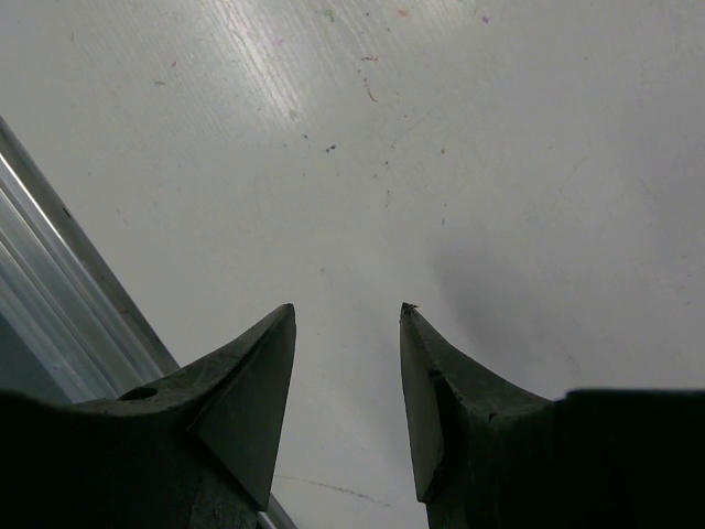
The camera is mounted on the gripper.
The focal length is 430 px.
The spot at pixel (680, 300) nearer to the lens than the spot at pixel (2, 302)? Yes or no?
yes

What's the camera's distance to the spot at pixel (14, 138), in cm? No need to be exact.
about 28 centimetres

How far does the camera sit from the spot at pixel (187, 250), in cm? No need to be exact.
about 29 centimetres

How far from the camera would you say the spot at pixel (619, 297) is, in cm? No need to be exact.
about 25 centimetres

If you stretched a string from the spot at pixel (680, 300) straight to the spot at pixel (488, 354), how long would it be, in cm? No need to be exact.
about 11 centimetres

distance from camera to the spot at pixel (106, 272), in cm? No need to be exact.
about 30 centimetres

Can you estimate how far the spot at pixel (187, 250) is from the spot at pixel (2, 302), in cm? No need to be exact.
about 16 centimetres

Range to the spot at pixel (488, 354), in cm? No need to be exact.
about 27 centimetres

